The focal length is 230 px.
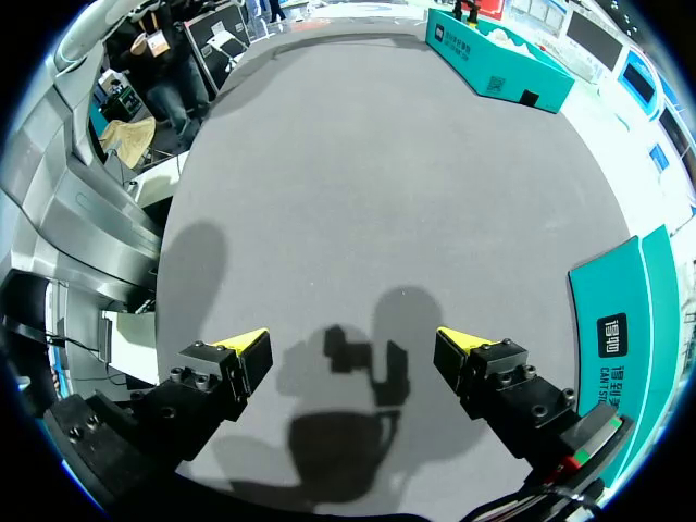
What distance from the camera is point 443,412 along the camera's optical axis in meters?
0.189

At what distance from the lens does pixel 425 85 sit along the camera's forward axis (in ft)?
1.238

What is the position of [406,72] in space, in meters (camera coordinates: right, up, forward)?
(0.121, 0.405, 0.400)

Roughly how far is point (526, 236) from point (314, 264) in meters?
0.285

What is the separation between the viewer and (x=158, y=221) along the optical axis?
0.606 m

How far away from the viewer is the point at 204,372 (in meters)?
0.061

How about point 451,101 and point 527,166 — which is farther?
point 451,101

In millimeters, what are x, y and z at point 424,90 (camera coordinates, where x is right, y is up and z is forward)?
(145, 322, 369)

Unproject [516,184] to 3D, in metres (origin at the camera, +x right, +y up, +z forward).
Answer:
(0.253, 0.102, 0.282)

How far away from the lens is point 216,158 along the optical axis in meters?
0.334

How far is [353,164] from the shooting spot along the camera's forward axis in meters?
0.303

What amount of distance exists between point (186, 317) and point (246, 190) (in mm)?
198

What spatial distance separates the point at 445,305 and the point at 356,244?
0.399 ft

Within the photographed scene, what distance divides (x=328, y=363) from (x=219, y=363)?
0.580 feet

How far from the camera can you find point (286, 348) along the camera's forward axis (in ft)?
0.741

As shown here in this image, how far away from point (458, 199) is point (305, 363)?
27.2 centimetres

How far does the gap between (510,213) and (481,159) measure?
99 mm

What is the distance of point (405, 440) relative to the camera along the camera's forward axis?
181 mm

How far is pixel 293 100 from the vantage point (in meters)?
0.374

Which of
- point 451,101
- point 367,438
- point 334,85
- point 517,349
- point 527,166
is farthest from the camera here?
point 334,85

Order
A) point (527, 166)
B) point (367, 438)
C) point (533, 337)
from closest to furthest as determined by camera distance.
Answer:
point (367, 438) < point (533, 337) < point (527, 166)

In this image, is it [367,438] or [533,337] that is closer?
[367,438]

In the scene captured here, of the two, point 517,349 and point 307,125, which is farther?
point 307,125
